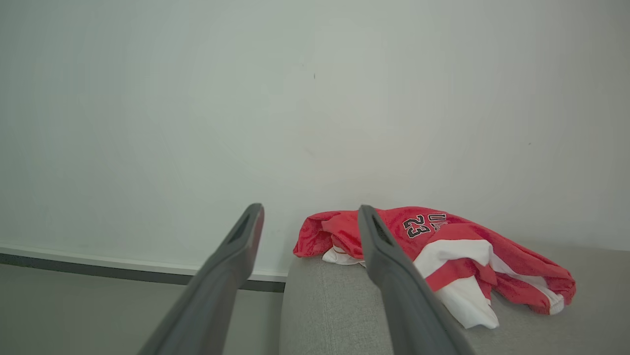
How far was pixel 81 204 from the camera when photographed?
563 millimetres

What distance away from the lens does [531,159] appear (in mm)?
593

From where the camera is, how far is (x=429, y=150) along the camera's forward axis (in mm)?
568

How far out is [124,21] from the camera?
416mm

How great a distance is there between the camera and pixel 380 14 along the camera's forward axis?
0.443 meters

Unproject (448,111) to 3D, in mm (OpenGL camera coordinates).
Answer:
(303, 193, -530)

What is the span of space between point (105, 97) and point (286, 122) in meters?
0.370

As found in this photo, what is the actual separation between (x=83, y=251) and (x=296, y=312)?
2.137 ft

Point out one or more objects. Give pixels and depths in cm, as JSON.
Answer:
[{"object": "clothing", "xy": [442, 247], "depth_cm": 27.8}]

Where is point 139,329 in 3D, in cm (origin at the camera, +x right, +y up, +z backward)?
(-41.3, -31.3, -54.7)

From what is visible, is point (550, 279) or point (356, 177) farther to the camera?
point (356, 177)

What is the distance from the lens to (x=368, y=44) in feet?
1.521

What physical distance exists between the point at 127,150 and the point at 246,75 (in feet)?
1.030

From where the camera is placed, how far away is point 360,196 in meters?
0.611

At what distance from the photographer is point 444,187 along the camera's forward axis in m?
0.614

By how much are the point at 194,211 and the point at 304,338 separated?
43.3 cm

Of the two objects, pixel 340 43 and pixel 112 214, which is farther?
pixel 112 214

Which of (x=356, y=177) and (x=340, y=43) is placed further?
(x=356, y=177)
